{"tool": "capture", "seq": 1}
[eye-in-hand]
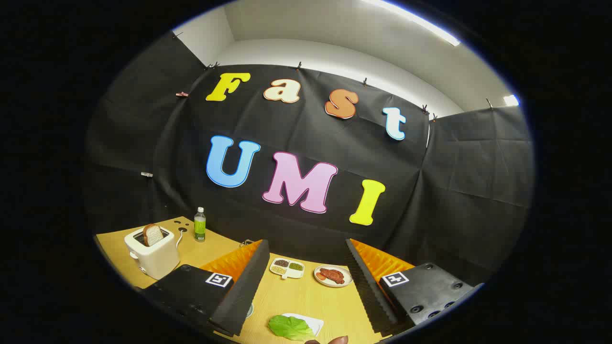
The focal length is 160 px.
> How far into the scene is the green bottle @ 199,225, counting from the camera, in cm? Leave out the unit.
59.0
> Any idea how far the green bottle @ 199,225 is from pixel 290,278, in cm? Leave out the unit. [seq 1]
50.9
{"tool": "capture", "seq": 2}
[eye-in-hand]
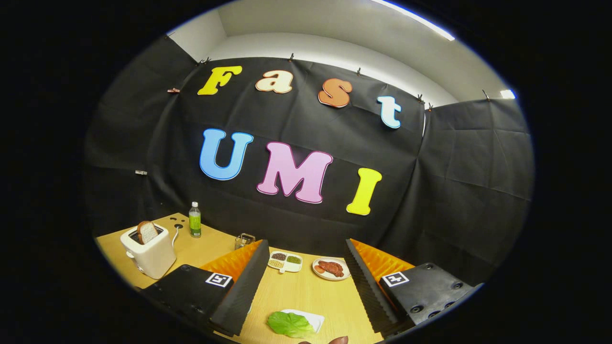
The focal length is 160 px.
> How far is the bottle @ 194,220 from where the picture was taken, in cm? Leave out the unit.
57.2
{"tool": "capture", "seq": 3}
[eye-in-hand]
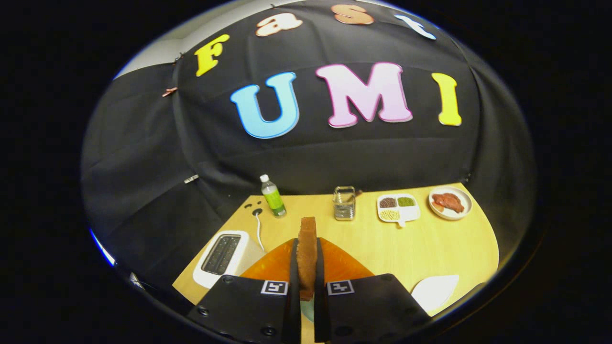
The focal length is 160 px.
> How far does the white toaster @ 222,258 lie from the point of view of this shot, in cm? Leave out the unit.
26.6
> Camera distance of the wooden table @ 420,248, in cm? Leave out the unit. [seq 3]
32.6
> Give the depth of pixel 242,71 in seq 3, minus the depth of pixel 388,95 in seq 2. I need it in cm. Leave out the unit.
-31.6
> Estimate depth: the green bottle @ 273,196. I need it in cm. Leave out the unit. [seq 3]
58.5
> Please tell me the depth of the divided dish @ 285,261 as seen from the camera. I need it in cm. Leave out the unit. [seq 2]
60.5
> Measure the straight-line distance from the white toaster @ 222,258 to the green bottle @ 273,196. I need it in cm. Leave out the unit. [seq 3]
34.7
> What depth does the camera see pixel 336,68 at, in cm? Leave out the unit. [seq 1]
90.9
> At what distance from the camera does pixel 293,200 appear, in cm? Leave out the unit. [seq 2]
79.3
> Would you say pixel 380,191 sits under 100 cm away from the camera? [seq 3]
yes
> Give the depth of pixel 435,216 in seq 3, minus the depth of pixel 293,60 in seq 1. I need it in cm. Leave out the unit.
-48.6
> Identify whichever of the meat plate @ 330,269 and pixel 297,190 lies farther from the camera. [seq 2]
pixel 297,190
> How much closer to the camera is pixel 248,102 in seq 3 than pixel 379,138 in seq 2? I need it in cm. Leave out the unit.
23.0
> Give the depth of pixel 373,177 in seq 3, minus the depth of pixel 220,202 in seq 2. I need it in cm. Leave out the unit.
-10.6
